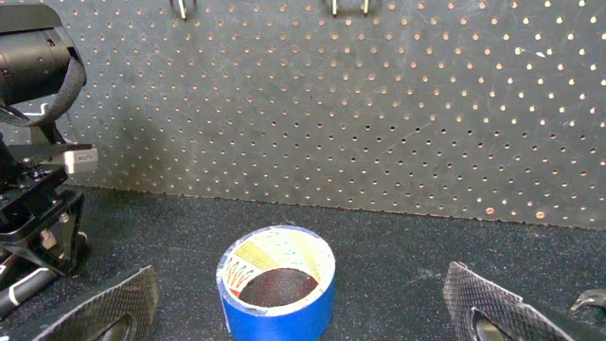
Input: Someone behind the camera is looking at the hammer located at [590, 302]. Which way should they turn their head to see the blue tape roll located at [276, 278], left or right?
Output: left
Input: Which of the hammer located at [590, 302] or the blue tape roll located at [276, 278] would a right-to-left scan of the image pass over second?
Output: the blue tape roll
